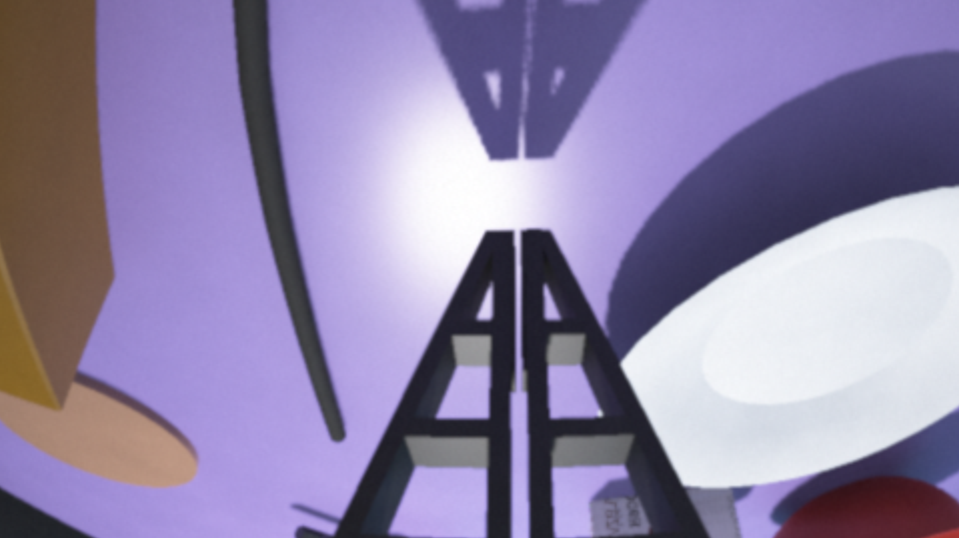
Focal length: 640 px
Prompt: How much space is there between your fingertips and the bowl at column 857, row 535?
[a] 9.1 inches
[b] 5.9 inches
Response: a

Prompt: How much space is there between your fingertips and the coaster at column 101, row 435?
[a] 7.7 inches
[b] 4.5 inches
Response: a

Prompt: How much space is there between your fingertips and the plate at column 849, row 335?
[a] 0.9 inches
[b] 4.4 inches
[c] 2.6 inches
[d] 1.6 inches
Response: b

